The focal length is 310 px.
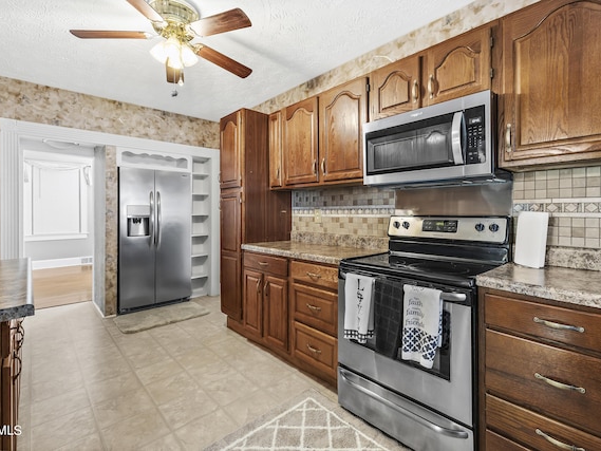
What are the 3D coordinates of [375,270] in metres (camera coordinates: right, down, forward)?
(0.43, 0.26, 1.79)

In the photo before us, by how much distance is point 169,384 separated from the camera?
2280mm

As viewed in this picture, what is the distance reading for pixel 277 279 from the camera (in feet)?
8.54

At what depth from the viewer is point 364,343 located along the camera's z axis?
1834mm

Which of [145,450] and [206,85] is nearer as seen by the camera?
[145,450]

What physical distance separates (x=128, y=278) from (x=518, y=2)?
14.6 ft

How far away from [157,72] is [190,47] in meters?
1.08

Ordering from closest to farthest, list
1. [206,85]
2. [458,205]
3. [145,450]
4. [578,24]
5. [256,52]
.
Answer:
[578,24], [145,450], [458,205], [256,52], [206,85]

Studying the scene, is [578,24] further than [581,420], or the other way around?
[578,24]

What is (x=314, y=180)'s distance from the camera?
2.70m

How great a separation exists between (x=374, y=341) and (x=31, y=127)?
3.90 meters

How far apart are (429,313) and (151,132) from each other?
3998 millimetres

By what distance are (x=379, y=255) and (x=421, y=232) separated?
13.3 inches

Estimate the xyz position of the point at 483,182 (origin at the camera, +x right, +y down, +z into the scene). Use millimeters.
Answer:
(1116, -264, 1895)

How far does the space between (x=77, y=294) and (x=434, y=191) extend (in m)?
5.20

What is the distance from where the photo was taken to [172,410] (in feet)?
6.52

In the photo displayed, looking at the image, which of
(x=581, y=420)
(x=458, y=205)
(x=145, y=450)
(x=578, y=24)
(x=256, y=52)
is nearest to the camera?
(x=581, y=420)

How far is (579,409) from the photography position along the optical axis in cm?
115

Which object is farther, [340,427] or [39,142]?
[39,142]

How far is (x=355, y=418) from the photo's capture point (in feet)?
6.14

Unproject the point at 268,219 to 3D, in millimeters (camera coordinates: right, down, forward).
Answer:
(-328, -66, 3288)

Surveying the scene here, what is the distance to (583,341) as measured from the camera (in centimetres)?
113

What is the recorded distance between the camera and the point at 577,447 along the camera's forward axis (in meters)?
1.15
